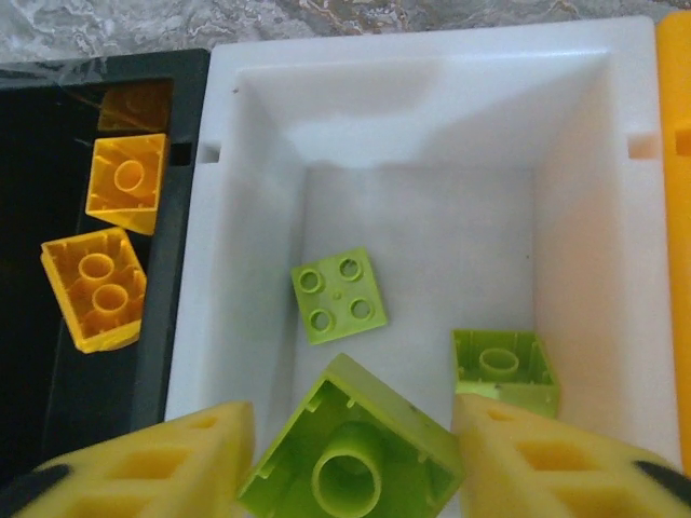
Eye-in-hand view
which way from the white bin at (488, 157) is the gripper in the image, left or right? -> left
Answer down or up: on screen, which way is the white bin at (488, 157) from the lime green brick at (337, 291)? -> up
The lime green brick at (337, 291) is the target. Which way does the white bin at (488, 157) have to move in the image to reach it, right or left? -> left
